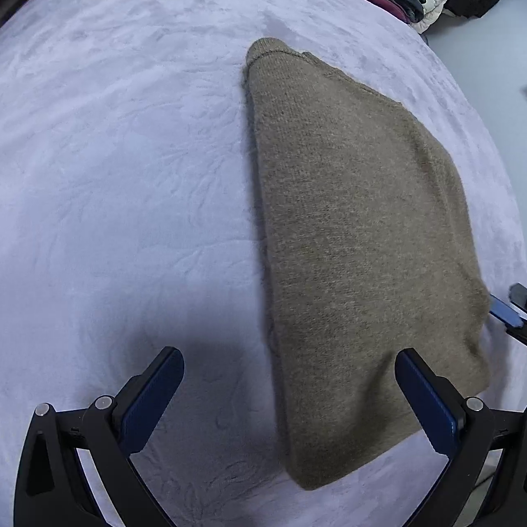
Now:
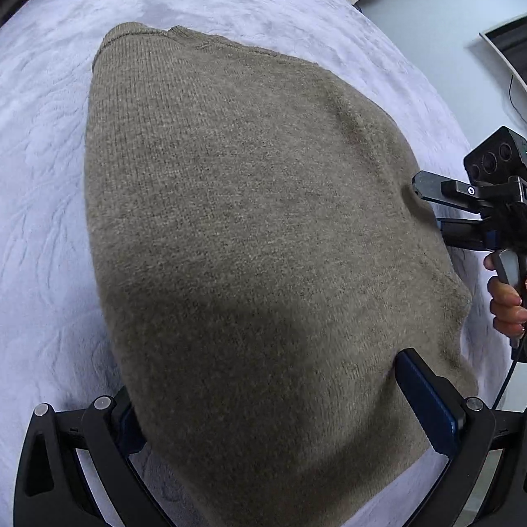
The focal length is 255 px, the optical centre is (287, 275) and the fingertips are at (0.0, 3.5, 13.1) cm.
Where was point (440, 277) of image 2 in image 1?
[471, 278]
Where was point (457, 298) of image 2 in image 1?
[482, 297]
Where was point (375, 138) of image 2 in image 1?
[439, 170]
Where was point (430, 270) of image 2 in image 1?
[464, 272]
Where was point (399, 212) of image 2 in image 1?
[449, 225]
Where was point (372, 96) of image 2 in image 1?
[436, 134]
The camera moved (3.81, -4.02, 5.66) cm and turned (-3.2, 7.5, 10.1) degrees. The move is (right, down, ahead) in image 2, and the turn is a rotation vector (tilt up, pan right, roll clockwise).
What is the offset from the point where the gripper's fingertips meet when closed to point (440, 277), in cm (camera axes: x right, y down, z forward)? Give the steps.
In image 1: (471, 278)
Lens distortion: too large to triangulate
Depth by eye ≈ 14.5 cm
Right of the camera ≈ 10.0 cm
Down from the camera ≈ 0.1 cm
Offset = (right, down, depth) − fingertips = (10.0, 0.1, 14.5) − (0.0, 3.5, 13.1) = (10.0, -3.4, 1.4) cm
Would closing now pinch that exact spot? no
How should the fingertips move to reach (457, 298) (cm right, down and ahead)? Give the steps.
In image 1: (482, 297)
Lens distortion: too large to triangulate
Depth by eye ≈ 15.2 cm
Right of the camera ≈ 12.1 cm
Down from the camera ≈ 1.6 cm
Offset = (right, down, depth) − fingertips = (12.1, 1.6, 15.2) − (0.0, 3.5, 13.1) = (12.1, -1.9, 2.1) cm
Would closing now pinch that exact spot? no
